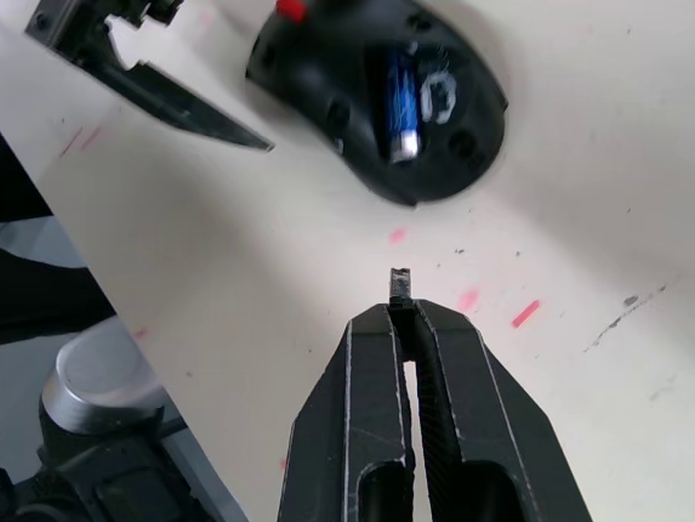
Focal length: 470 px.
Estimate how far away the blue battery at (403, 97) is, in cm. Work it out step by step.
True span ≈ 3.7 cm
Edges: (403, 50), (403, 160)
Apparent span = 160 - 50 = 110 px
Depth = focal length * true span / apparent span = 470 * 3.7 / 110 = 15.8 cm
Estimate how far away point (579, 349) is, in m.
0.153
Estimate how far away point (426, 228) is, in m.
0.178
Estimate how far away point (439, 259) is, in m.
0.175
